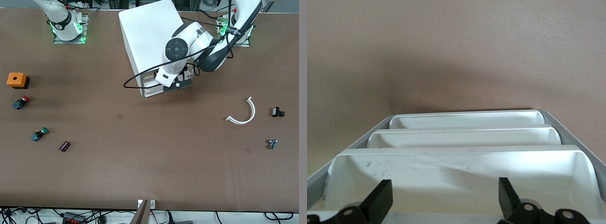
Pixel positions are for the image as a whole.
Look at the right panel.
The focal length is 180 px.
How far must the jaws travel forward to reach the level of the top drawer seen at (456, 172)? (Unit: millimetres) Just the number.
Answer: 25
